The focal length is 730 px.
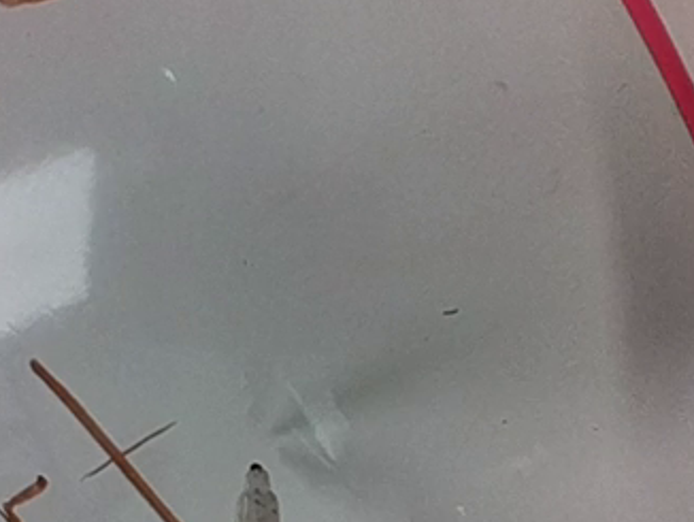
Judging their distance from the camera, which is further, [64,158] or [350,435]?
[350,435]

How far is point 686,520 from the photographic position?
173 mm

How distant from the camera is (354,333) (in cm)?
14.7

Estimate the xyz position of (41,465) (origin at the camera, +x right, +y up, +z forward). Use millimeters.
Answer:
(-68, -45, 149)

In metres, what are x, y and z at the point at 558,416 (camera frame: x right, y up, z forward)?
(0.048, -0.034, 0.158)

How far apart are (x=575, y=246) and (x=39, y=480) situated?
0.127 m

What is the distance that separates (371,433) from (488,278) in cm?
4.2

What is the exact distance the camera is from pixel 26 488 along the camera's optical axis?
15.0 centimetres

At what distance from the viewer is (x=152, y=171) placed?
5.24 inches

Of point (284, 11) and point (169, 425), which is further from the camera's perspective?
point (169, 425)

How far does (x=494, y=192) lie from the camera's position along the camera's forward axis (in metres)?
0.141

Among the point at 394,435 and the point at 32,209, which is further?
the point at 394,435

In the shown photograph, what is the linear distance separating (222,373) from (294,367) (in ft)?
0.049

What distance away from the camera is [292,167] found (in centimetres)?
13.6

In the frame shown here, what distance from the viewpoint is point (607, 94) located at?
0.450 feet

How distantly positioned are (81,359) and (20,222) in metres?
0.031

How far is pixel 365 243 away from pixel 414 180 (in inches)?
0.61

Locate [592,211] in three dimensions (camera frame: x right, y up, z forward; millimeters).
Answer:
(50, 11, 144)

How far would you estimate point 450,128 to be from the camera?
0.137 m

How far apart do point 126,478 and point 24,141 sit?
7.6cm

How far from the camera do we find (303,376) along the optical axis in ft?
0.488
